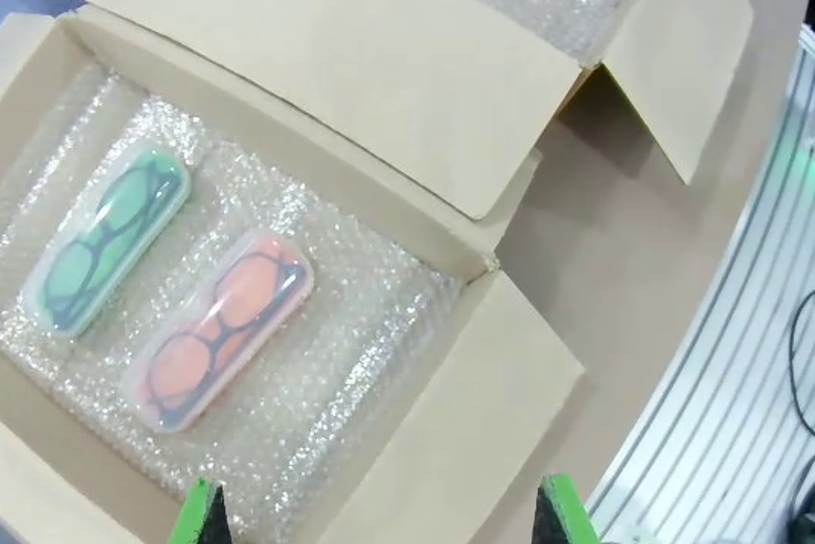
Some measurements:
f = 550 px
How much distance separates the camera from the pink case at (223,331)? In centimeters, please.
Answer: about 40.2 centimeters
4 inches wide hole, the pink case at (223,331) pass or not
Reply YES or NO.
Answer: YES
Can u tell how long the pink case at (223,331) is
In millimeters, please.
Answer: about 175 millimeters
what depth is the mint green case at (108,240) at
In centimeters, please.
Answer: about 38.0 centimeters
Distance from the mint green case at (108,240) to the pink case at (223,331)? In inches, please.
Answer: about 4.4 inches
